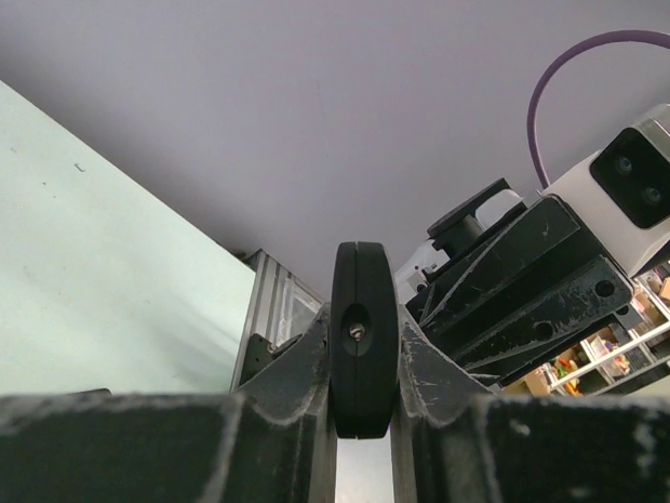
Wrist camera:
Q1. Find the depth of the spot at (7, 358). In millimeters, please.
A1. ~460 mm

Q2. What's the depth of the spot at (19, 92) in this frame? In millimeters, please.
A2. ~719 mm

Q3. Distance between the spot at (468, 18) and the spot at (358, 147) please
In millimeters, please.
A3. ~254 mm

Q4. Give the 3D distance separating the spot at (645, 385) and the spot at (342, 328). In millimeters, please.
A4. ~4553 mm

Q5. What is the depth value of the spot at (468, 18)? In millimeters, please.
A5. ~657 mm

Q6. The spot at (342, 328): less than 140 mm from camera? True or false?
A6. True

